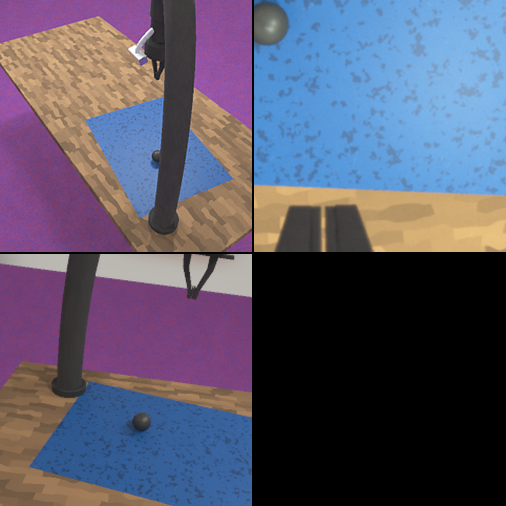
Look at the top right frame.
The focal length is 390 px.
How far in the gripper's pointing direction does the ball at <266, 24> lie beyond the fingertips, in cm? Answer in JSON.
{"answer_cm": 27.5}
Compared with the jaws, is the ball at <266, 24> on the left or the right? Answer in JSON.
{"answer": "left"}
